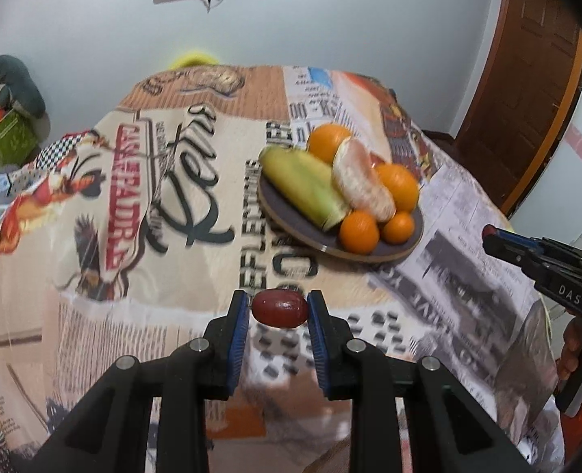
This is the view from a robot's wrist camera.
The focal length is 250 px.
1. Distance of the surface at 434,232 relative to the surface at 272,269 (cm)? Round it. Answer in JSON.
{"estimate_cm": 21}
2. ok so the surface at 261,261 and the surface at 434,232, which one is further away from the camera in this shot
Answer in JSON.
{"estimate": "surface at 434,232"}
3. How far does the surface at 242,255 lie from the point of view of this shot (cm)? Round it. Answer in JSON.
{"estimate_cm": 22}
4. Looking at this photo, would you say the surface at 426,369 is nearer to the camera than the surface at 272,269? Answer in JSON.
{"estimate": true}
